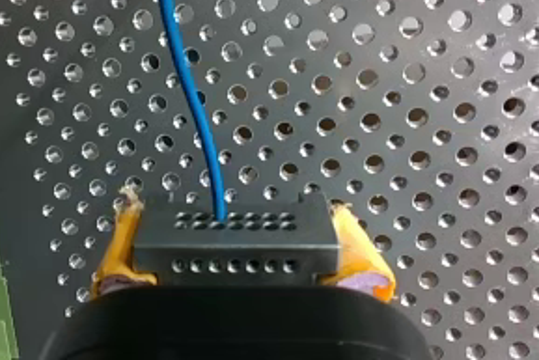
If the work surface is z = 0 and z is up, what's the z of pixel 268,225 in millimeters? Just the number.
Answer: 154
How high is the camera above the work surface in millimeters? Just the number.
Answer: 262
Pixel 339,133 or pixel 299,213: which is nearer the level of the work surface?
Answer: pixel 339,133
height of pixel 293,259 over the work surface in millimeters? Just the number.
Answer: 160
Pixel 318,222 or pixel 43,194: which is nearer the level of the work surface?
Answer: pixel 43,194
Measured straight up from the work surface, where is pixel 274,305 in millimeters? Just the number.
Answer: 188
